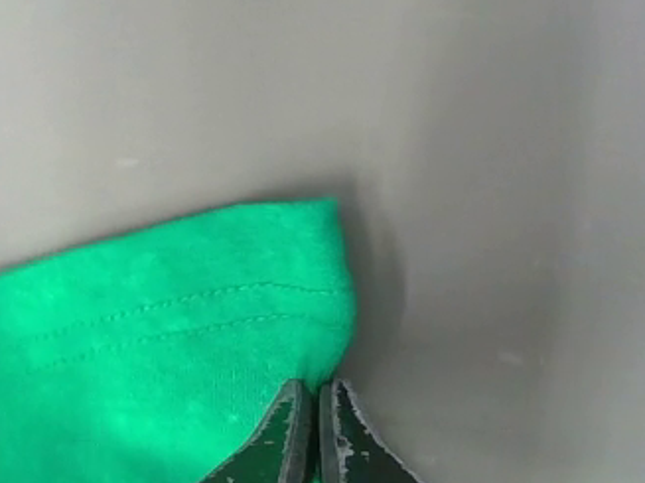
Which one is farther, camera-wise: pixel <334, 42> or pixel <176, 312>?
1) pixel <334, 42> 2) pixel <176, 312>

2

Range to pixel <636, 233>?
1) 6.3 centimetres 2) 12.1 centimetres 3) 23.3 centimetres

2

How much distance lies between pixel <454, 300> and pixel <249, 198>, point to point?
1) 4.1 centimetres 2) 2.5 centimetres 3) 1.6 centimetres 4) 1.0 centimetres

1

Can you tell how far pixel <454, 300> is from the camera?
1) 13.4 centimetres 2) 43.2 centimetres 3) 24.0 centimetres 4) 77.6 centimetres

1

distance camera pixel <342, 2>
1) 21.7 centimetres 2) 12.6 centimetres 3) 37.4 centimetres 4) 7.3 centimetres

2

